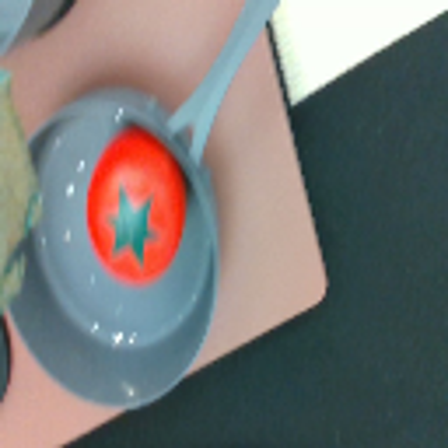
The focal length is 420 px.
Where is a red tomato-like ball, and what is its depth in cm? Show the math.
Location: (138, 190)
Edge pixels: (89, 206), (183, 206)
Size in the image = 183 - 89 = 94 px
Physical size ≈ 5.7 cm
Distance = focal length × physical size / size in the image = 420 × 5.7 / 94 = 25.5 cm
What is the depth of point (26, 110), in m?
0.266
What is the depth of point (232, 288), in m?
0.283
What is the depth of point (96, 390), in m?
0.287
